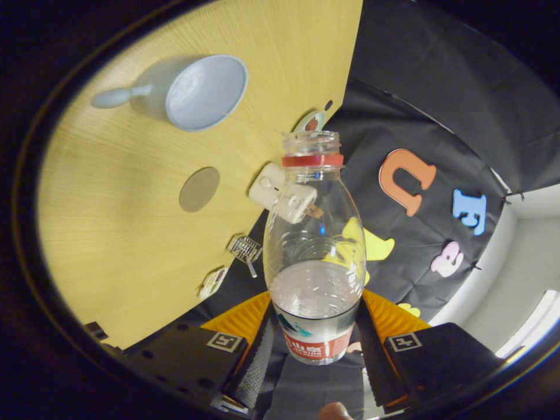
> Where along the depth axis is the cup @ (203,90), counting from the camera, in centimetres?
12.2
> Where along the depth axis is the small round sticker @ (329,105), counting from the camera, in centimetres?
62.2
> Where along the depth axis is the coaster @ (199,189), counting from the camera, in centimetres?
36.3
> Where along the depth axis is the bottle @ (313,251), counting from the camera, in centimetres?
9.1
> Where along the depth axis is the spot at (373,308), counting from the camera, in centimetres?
9.4
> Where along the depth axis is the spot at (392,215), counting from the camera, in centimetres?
80.5
